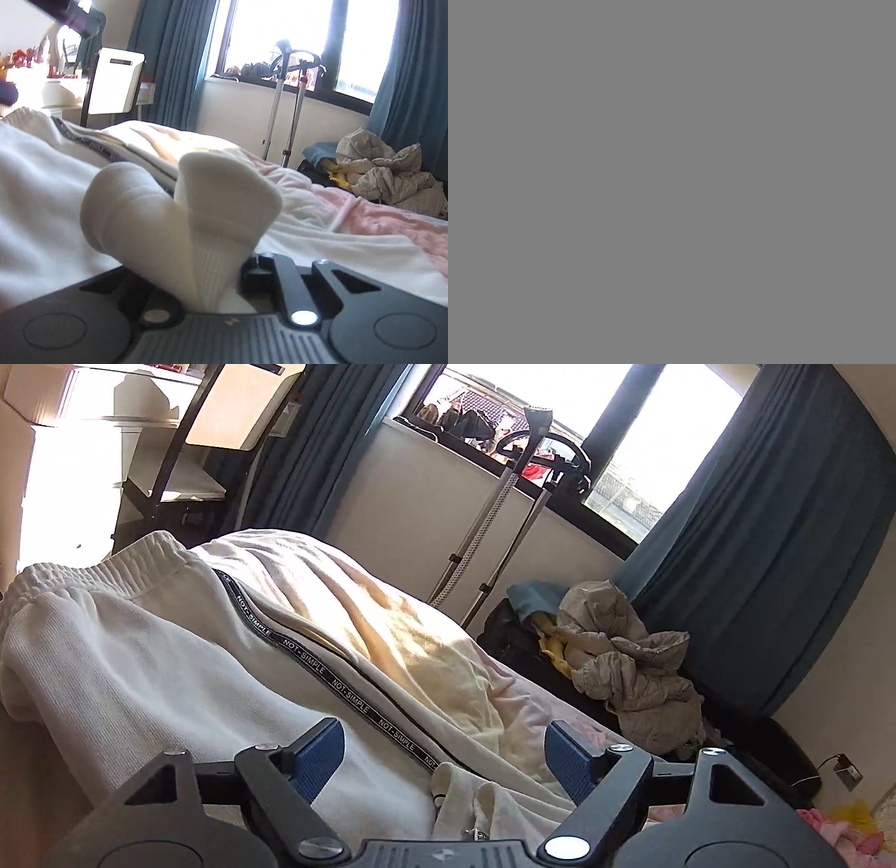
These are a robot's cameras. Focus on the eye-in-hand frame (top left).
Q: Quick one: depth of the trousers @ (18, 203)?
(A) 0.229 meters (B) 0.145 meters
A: B
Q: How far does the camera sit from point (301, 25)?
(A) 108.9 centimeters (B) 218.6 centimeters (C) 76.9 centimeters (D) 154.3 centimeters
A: D
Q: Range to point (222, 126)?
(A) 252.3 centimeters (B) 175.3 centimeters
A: B
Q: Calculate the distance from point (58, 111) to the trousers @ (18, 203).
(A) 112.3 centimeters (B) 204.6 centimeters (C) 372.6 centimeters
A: A
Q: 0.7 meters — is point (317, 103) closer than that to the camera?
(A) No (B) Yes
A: A
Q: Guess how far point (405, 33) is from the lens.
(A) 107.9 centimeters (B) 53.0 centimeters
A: A
